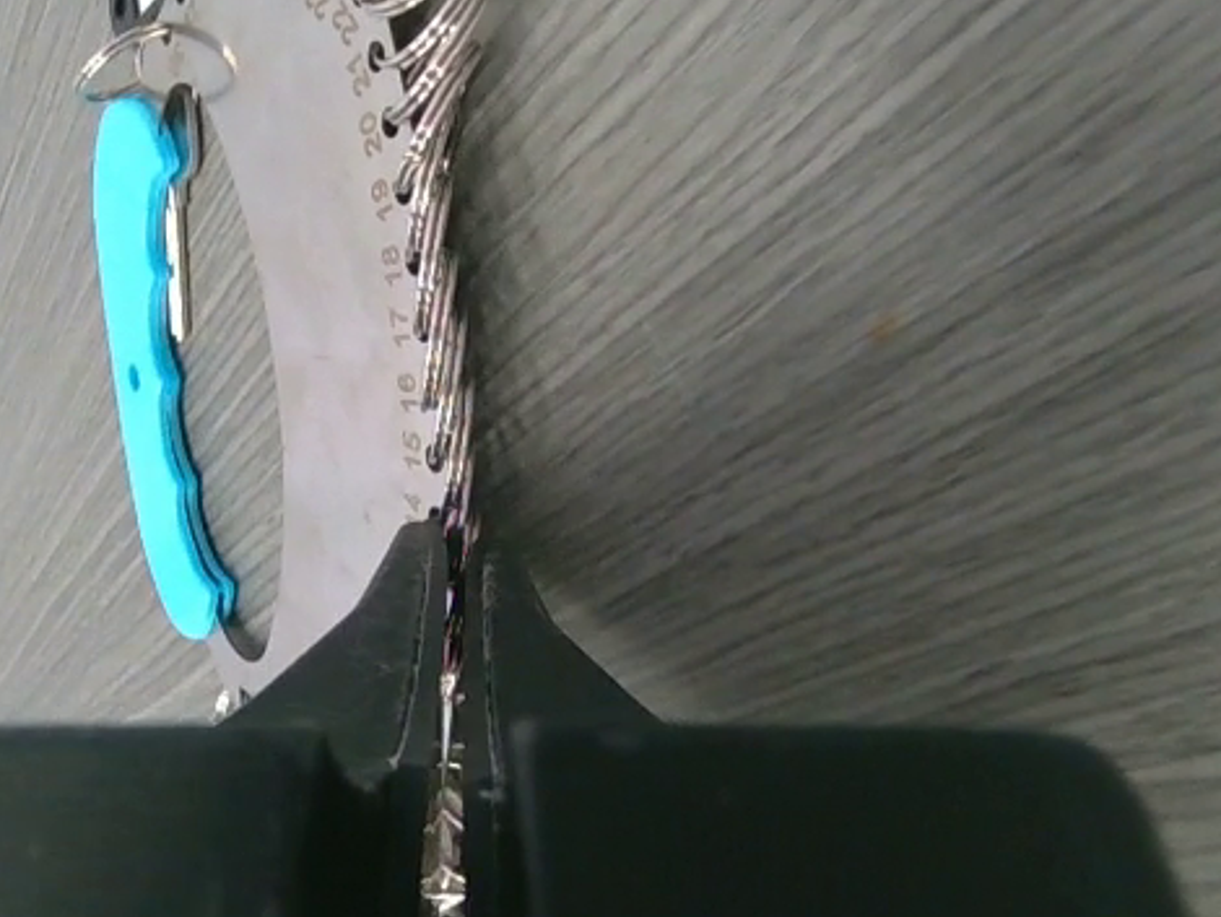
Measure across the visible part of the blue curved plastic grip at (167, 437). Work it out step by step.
Physical size: about 11.1 cm
Opposite edges: (130, 101), (190, 638)
Size in pixels = sqrt((190 - 130)^2 + (638 - 101)^2) = 540 px
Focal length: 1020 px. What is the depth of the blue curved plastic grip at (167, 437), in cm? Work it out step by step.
Distance = focal length * physical size / size in pixels = 1020 * 11.1 / 540 = 21.0 cm
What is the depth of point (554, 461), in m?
0.141
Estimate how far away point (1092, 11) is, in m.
0.087
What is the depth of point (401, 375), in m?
0.153
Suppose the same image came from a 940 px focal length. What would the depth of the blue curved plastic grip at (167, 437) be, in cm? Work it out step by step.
Distance = focal length * physical size / size in pixels = 940 * 11.1 / 540 = 19.3 cm
